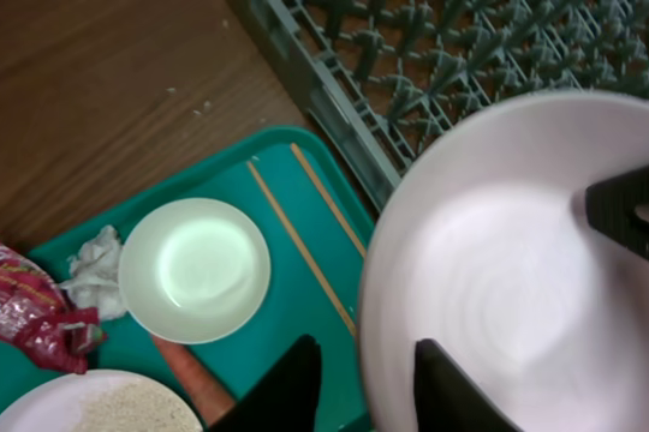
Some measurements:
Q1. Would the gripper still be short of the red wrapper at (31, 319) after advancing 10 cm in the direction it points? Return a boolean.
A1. true

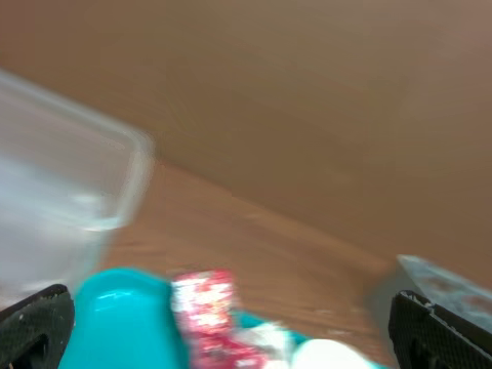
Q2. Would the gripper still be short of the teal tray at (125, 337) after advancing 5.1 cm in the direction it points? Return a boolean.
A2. true

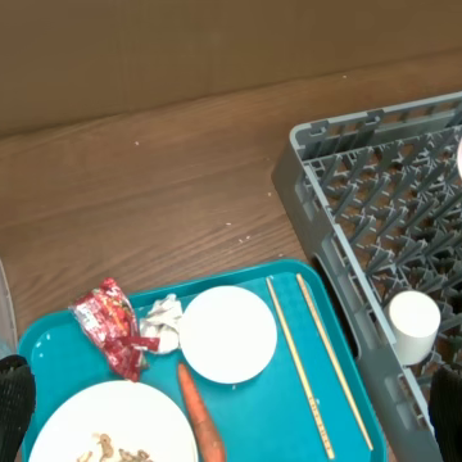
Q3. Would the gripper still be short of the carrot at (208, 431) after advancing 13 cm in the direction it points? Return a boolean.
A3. true

